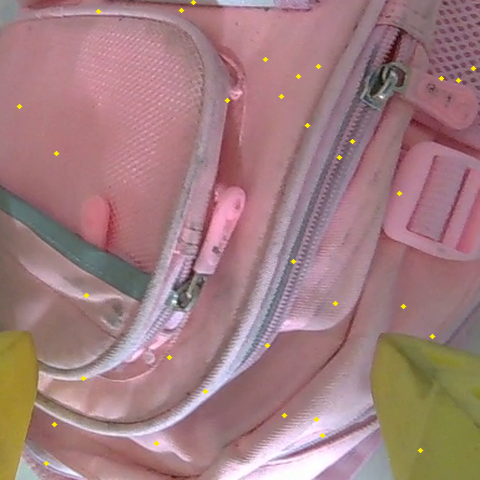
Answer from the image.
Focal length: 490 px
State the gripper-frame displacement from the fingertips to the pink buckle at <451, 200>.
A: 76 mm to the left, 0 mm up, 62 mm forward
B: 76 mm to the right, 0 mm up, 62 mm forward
B: 76 mm to the right, 0 mm up, 62 mm forward
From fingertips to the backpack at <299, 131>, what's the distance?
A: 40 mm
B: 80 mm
B: 80 mm
